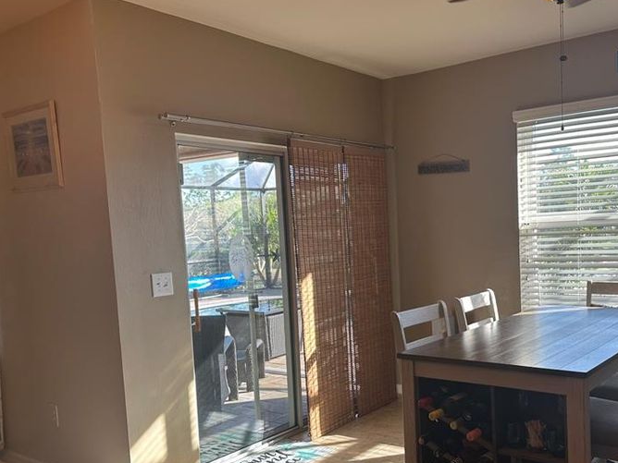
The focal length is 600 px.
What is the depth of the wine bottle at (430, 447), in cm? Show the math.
Edge pixels: (417, 439), (444, 454)
Physical span ≈ 11.4 cm
Apparent span = √((444 - 417)² + (454 - 439)²) = 31 px
Distance from the camera = focal length · physical span / apparent span = 600 · 11.4 / 31 = 220.6 cm
